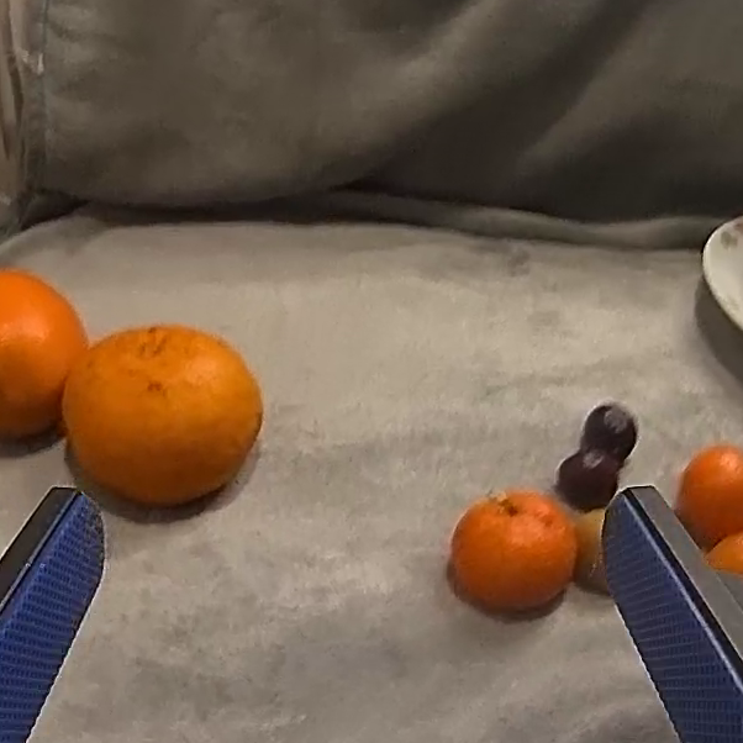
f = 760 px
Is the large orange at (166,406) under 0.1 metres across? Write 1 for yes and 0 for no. 1
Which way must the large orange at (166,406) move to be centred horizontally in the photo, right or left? right
